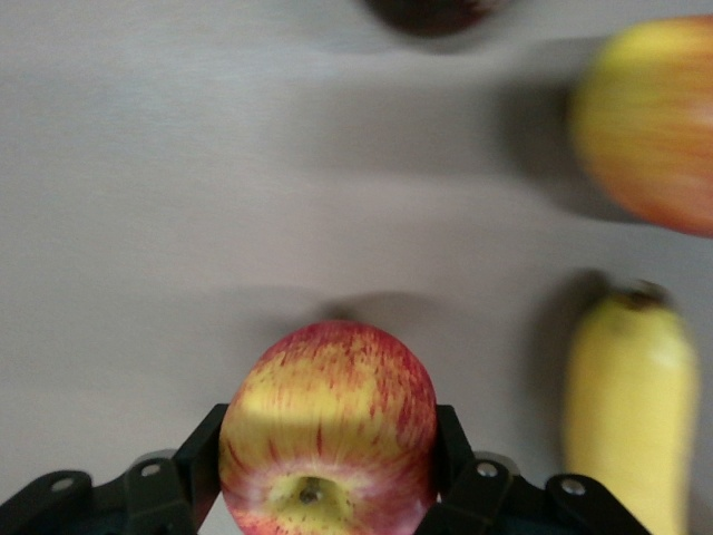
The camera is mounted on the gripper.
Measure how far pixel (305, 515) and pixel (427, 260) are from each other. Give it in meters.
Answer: 0.103m
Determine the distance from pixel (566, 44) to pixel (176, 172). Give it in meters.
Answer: 0.154m
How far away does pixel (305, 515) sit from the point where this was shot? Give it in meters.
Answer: 0.123m
